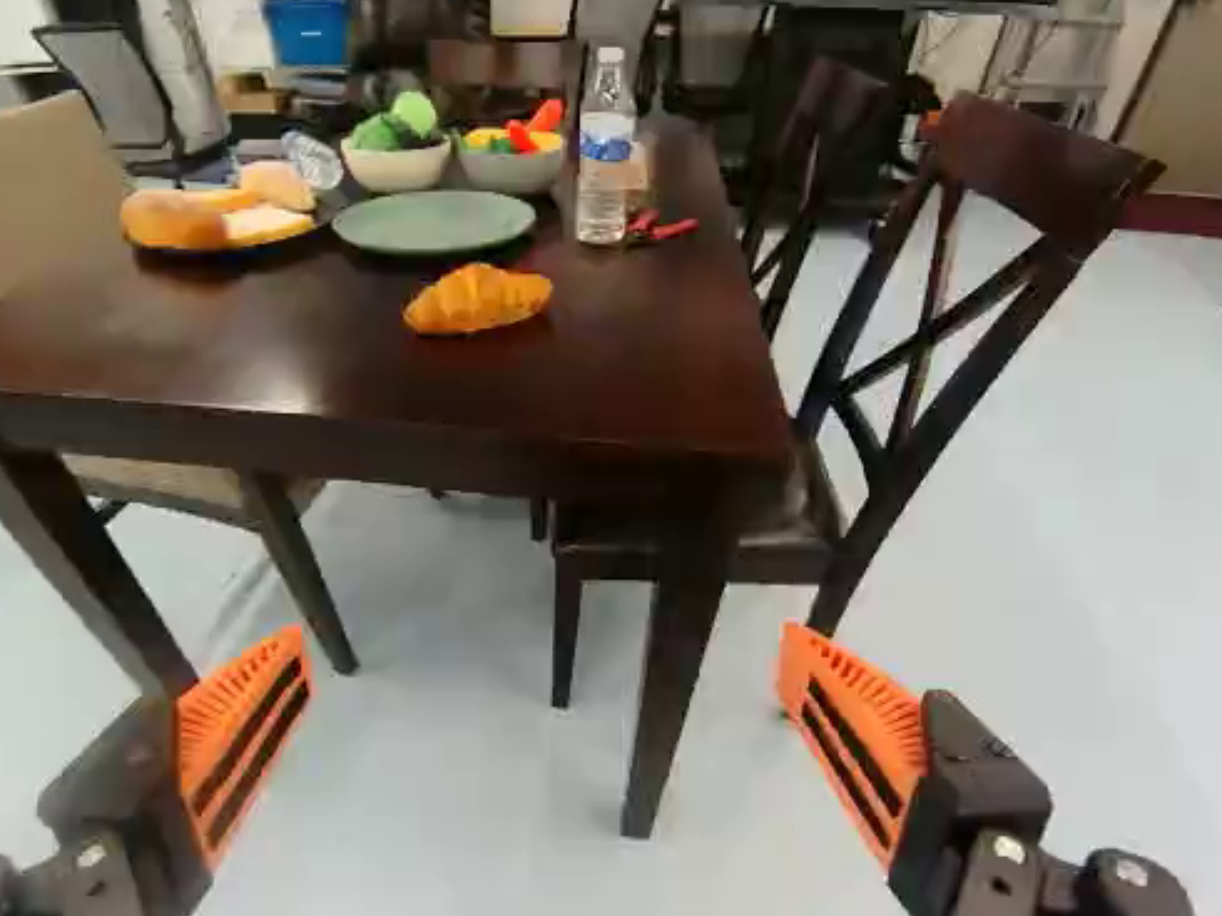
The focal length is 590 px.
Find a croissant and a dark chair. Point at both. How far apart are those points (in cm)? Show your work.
Croissant: pixel (476, 299), depth: about 52.2 cm
Dark chair: pixel (1036, 168), depth: about 52.3 cm
Difference across the image: about 52.0 cm
Depth difference = 52.3 - 52.2 = 0.1 cm
Straight-line distance = sqrt(difference across the image^2 + depth difference^2) = sqrt(52.0^2 + 0.1^2) = 52.0 cm
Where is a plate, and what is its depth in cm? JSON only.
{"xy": [434, 222], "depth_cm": 77.1}
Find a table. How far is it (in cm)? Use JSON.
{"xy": [197, 347], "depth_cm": 51.4}
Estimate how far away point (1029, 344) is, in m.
2.087
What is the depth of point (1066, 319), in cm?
224.9
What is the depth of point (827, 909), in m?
0.806
